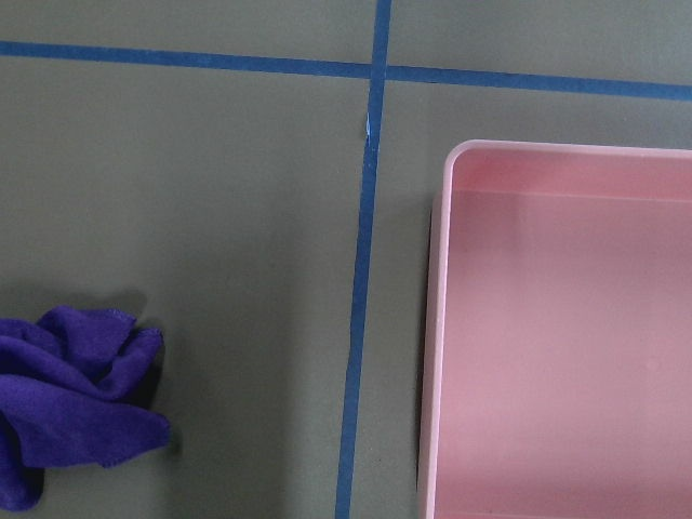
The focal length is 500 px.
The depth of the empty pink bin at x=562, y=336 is 34 centimeters.
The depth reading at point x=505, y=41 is 34 centimeters.
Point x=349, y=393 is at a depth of 34 centimeters.
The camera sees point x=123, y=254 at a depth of 35 centimeters.
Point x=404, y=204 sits 34 centimeters from the camera.
